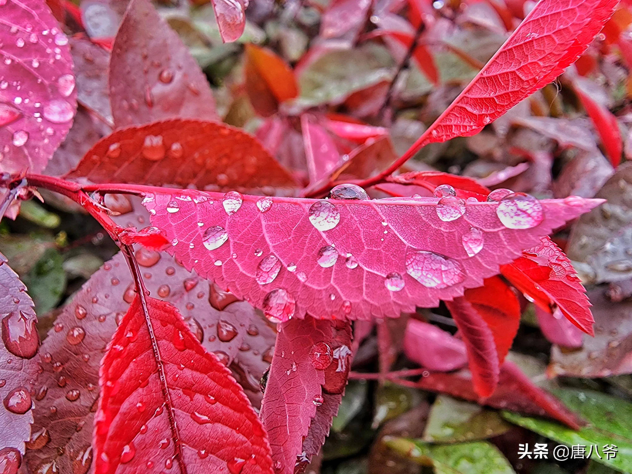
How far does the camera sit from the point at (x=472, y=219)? ~58mm
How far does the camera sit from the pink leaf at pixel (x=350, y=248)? ~61mm
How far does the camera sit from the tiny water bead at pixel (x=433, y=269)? ~58mm
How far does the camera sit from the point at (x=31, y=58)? ~79mm
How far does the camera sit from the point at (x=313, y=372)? ~65mm
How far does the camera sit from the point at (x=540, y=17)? ~64mm
